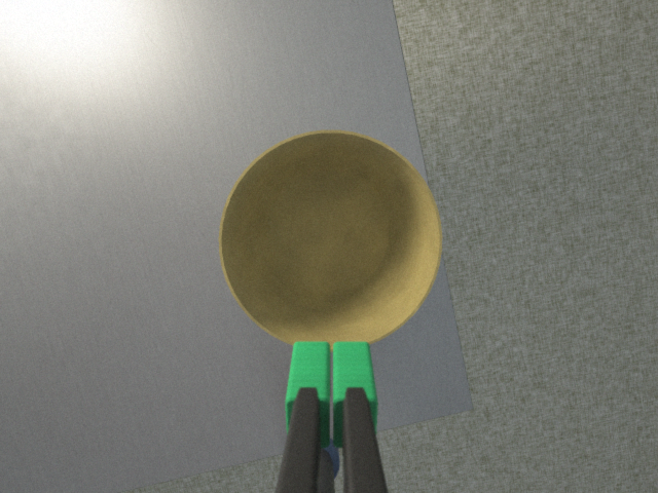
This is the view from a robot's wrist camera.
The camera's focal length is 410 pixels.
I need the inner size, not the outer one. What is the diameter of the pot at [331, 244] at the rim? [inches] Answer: About 10 in
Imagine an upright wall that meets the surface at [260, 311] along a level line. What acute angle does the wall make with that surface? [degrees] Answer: About 4°
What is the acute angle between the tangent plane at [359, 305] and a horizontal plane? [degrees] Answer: About 71°
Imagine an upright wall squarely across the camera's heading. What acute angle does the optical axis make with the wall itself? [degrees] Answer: About 7°
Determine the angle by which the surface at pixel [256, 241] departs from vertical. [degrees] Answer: About 23°
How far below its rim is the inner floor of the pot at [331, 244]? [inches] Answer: About 6 in
